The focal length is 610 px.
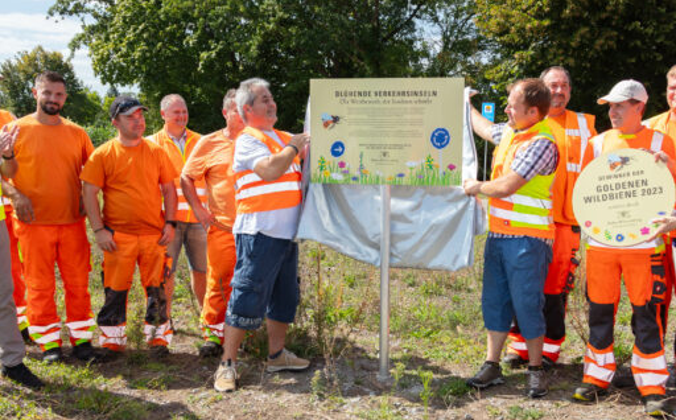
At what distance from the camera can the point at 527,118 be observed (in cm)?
401

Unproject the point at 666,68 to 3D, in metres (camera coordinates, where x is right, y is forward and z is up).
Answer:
(9.08, 16.90, 3.92)

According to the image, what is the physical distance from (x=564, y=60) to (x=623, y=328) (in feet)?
45.9

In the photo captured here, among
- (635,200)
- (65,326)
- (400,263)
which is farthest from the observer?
(65,326)

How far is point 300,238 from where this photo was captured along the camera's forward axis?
14.7ft

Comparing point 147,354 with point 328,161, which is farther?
point 147,354

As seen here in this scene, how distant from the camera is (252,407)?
4050 mm

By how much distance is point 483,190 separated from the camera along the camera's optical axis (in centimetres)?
407

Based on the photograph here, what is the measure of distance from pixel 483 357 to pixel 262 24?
24.3 meters

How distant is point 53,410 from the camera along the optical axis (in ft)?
13.2

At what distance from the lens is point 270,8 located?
26561 mm

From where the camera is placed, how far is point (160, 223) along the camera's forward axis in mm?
5054

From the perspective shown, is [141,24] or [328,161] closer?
[328,161]

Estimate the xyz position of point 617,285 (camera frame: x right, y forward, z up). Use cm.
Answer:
(186, 403, -51)

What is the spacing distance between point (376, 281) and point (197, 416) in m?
3.78

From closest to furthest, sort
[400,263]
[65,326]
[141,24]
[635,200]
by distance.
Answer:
[635,200] → [400,263] → [65,326] → [141,24]

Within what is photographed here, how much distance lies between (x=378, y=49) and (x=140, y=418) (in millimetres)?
24979

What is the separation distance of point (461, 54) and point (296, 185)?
25416mm

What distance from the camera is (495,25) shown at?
1965 centimetres

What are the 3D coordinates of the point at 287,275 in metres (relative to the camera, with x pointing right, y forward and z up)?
(-0.39, 4.69, -0.51)

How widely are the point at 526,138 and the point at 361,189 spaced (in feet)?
4.04

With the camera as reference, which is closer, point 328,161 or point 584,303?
point 328,161

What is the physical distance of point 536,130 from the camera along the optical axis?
13.2 ft
